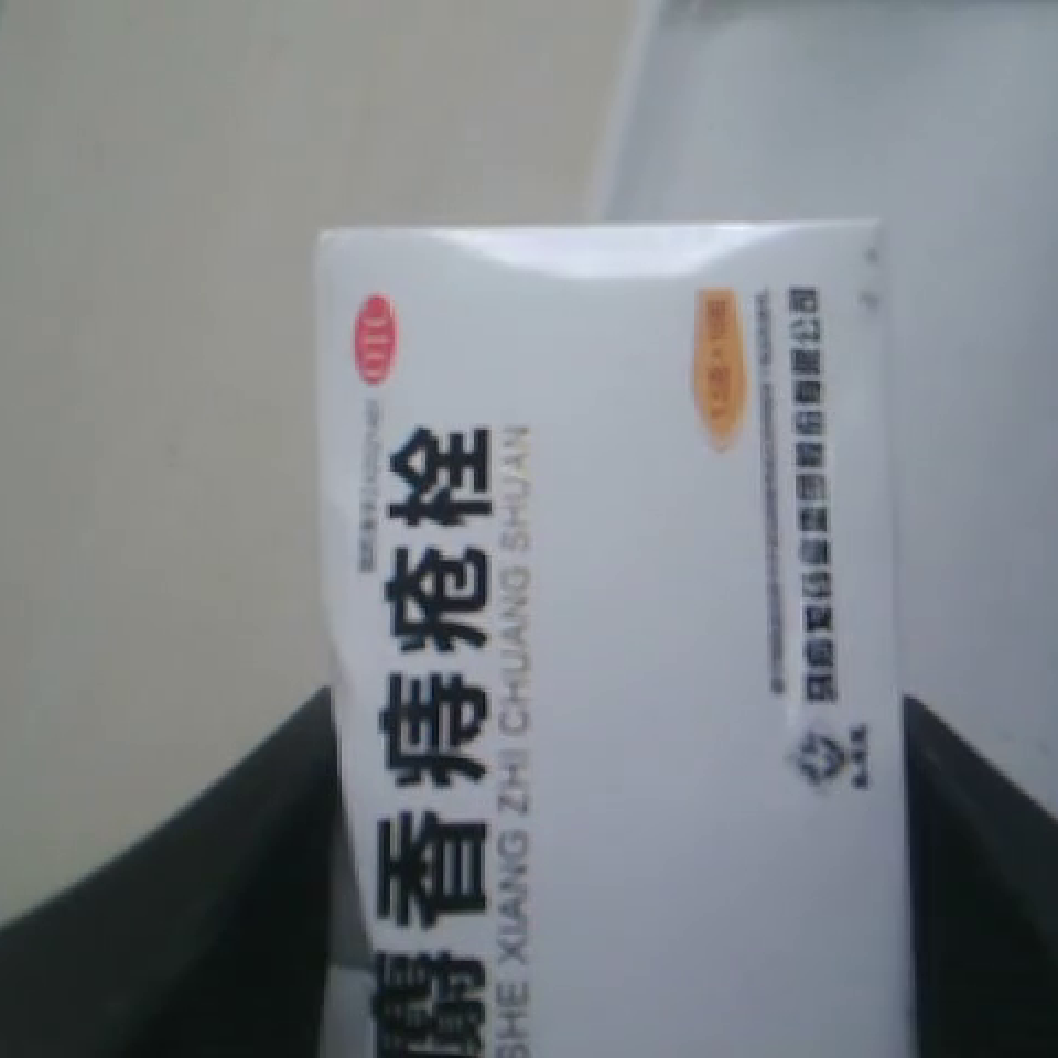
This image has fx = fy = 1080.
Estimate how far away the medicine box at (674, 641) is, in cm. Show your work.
True span ≈ 4.8 cm
Opposite edges: (336, 656), (893, 632)
Span in the image = √((893 - 336)² + (656 - 632)²) = 558 px
Distance = focal length × true span / span in the image = 1080 × 4.8 / 558 = 9.3 cm
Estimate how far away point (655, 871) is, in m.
0.080
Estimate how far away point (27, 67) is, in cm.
39.5
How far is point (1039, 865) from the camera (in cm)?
7.8
